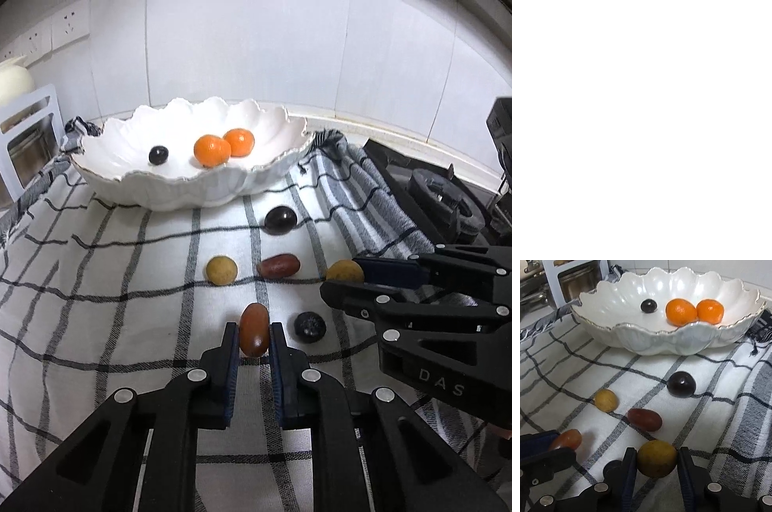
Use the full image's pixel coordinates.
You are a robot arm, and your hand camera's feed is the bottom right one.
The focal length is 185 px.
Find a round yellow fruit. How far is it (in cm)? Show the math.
Location: (657, 458)
Edges: (655, 478), (658, 439)
Span in pixels = √((658 - 655)² + (478 - 439)²) = 39 px
Actual span ≈ 2.5 cm
Depth = focal length · actual span / span in pixels = 185 · 2.5 / 39 = 11.9 cm
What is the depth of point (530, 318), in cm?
45.6
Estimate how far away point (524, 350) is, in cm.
29.4
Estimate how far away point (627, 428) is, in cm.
16.9
